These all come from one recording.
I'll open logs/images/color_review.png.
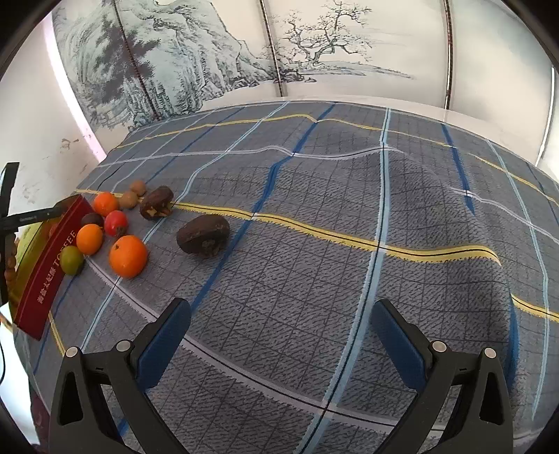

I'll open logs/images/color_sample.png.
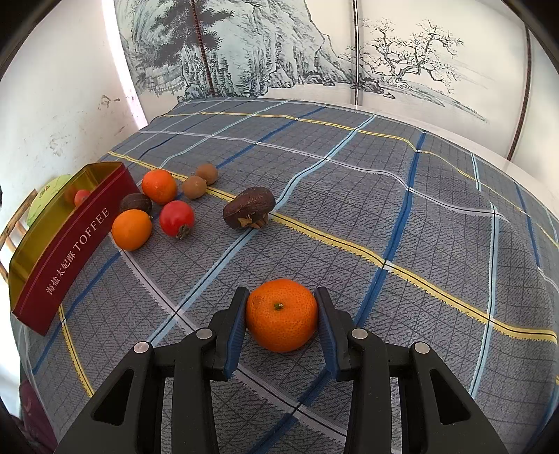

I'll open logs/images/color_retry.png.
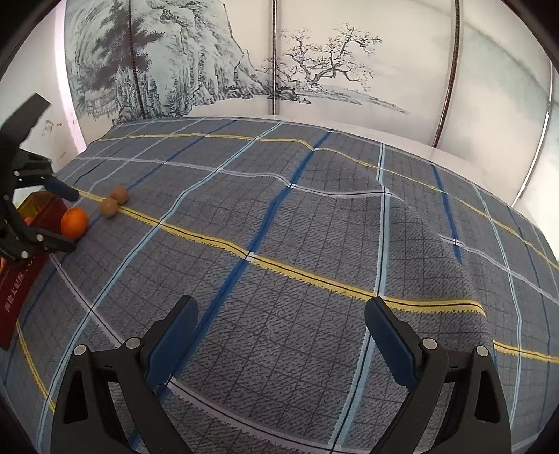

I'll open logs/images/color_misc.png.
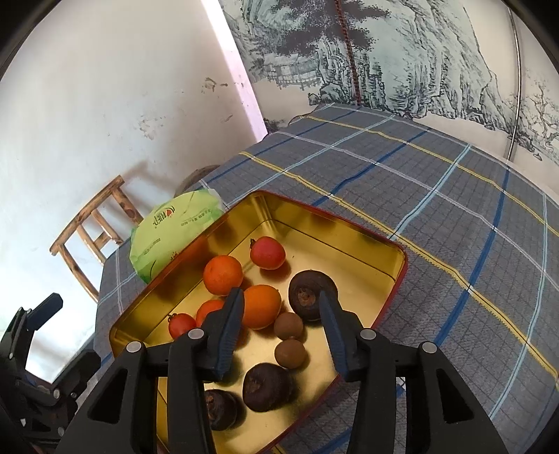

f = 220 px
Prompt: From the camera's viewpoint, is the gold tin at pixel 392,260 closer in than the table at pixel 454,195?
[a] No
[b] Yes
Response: [b]

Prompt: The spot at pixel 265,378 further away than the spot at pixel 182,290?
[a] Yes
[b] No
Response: [b]

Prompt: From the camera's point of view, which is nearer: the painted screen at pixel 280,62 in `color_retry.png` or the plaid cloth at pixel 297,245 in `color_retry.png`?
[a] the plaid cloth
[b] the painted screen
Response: [a]

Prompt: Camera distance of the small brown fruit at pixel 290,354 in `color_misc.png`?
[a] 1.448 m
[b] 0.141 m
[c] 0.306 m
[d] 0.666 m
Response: [b]

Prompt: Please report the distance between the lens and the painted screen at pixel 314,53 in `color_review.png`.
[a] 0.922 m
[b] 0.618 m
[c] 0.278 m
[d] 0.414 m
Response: [d]

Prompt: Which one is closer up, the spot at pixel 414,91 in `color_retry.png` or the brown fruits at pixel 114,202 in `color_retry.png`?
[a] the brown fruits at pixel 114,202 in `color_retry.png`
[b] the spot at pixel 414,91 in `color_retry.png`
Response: [a]

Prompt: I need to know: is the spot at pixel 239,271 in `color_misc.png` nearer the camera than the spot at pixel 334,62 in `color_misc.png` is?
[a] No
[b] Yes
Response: [b]

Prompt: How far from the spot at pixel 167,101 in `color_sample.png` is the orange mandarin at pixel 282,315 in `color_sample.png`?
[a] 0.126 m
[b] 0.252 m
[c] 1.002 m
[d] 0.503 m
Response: [c]

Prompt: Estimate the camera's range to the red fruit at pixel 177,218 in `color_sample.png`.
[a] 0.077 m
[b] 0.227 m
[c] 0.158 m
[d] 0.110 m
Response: [c]

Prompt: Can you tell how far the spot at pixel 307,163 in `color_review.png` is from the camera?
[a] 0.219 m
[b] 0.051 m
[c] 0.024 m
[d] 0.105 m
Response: [a]

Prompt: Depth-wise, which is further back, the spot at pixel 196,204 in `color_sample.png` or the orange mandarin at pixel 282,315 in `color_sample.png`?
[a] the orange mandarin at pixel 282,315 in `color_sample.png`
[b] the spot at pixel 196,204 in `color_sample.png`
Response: [b]

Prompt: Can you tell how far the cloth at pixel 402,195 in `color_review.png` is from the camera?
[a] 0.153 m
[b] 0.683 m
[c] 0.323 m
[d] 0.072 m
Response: [a]

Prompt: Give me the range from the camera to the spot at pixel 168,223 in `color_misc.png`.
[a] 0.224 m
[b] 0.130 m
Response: [a]

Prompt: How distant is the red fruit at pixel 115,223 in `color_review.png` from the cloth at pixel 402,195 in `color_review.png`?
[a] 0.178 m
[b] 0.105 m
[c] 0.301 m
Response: [c]

